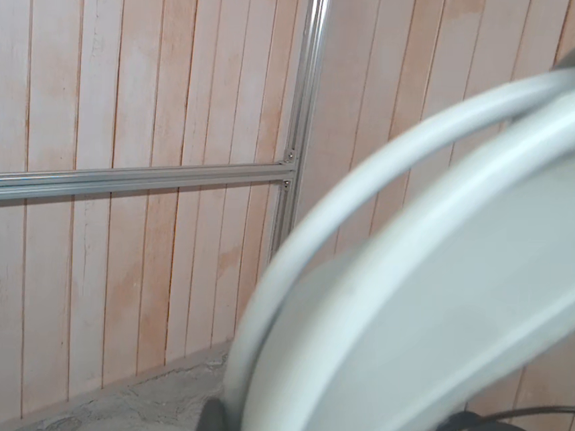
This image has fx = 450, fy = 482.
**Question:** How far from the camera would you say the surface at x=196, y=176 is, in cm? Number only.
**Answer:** 82.9

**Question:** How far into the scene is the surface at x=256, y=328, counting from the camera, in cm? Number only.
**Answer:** 8.9

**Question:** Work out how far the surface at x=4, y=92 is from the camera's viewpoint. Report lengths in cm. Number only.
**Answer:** 59.4

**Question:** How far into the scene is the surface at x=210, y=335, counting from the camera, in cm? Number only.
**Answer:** 102.9

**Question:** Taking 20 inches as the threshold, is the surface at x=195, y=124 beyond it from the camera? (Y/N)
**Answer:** Y

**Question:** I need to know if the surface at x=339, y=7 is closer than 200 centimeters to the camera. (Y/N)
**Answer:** Y

